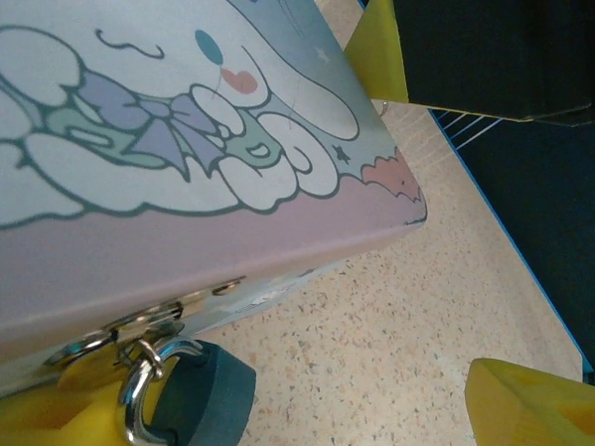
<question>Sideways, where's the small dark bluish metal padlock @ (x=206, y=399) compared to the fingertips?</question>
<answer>2.4 cm left.</answer>
